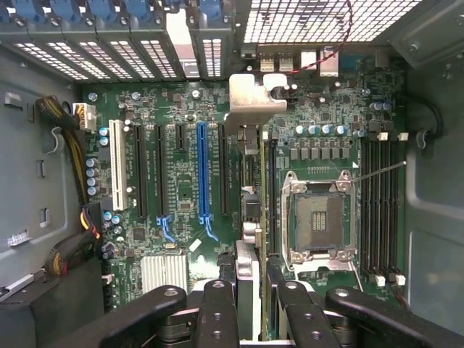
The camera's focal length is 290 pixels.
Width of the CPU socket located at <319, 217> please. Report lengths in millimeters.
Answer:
77
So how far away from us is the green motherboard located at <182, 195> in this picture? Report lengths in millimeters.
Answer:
285
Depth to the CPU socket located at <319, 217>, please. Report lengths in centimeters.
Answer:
29.0
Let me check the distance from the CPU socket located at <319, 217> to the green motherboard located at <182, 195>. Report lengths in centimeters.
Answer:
14.0
